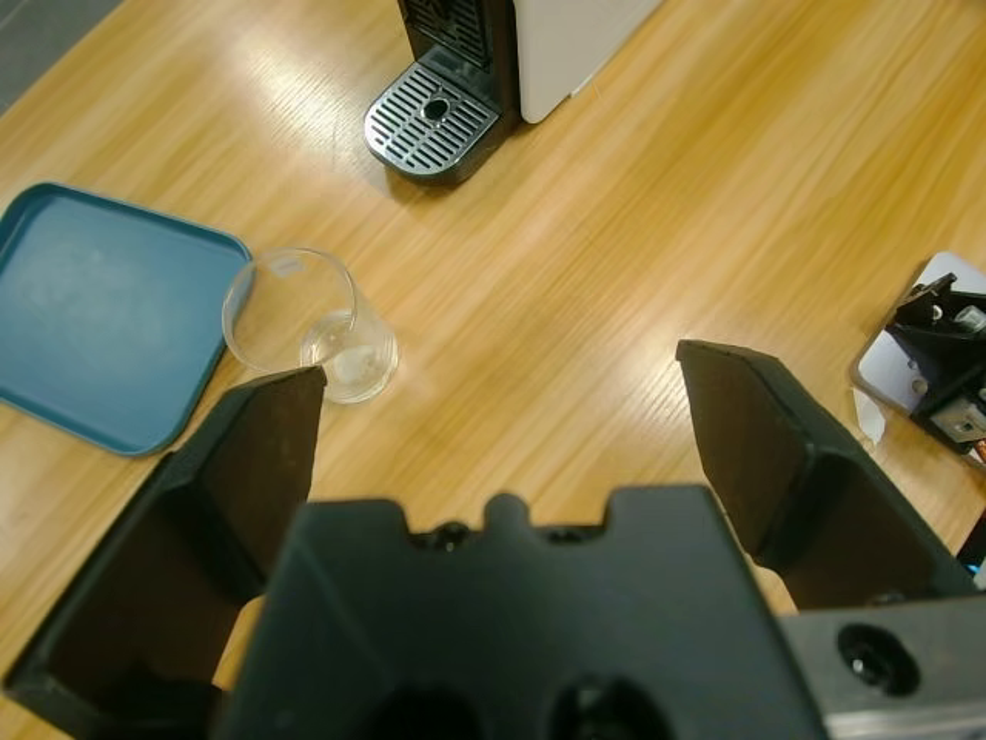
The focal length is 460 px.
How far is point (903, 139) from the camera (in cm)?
32.1
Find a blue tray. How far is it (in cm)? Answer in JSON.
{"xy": [108, 309], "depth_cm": 33.7}
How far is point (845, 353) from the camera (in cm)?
29.2
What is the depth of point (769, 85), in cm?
33.8
